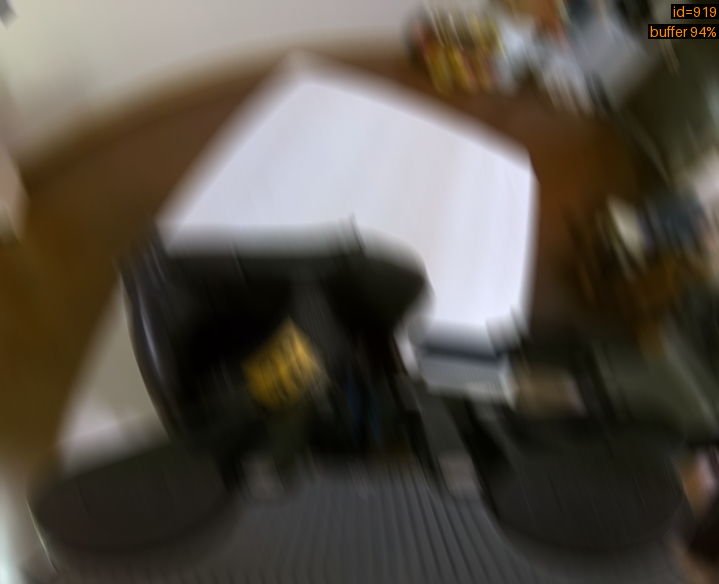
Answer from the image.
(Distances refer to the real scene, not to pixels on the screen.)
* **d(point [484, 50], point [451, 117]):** 605 millimetres
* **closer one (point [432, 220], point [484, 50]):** Point [432, 220]
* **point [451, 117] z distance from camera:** 1545 millimetres
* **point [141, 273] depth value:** 114 millimetres
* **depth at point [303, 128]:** 359 millimetres
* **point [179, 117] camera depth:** 1177 millimetres
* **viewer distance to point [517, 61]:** 1721 millimetres
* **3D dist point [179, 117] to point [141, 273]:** 1516 millimetres
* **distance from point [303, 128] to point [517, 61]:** 2298 millimetres
